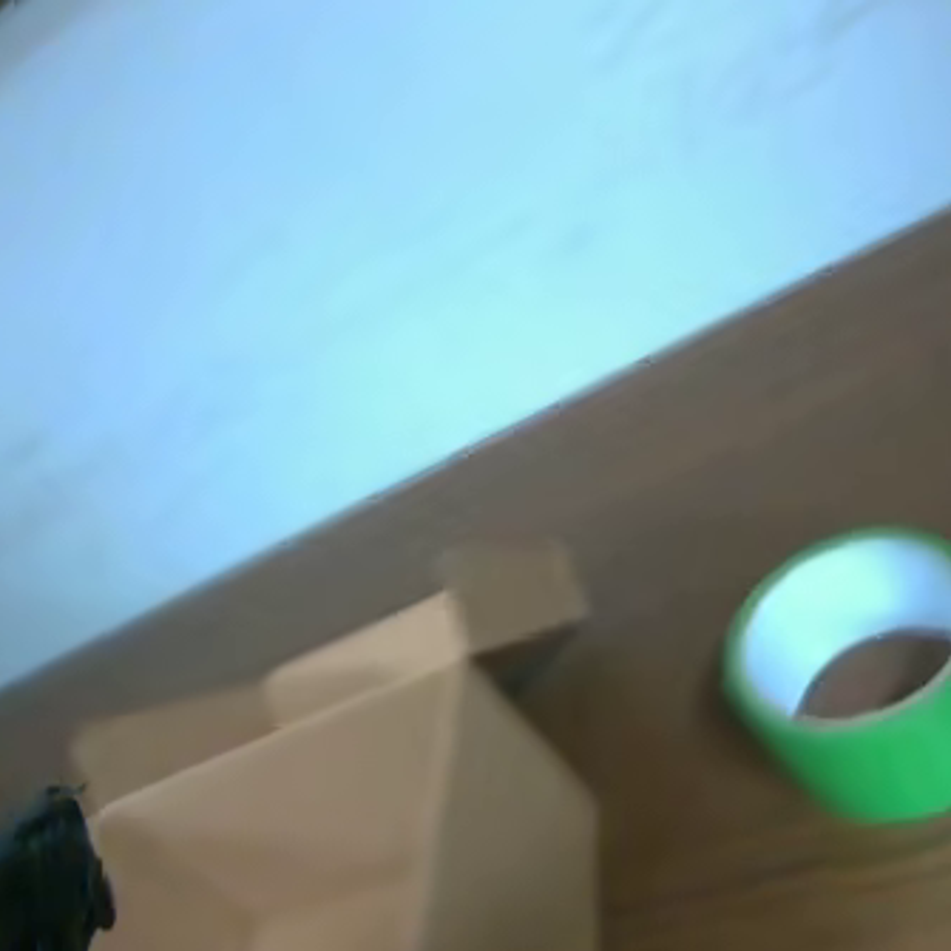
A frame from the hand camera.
* **the green roll @ (x=895, y=762) separation from fingertips:** 22cm
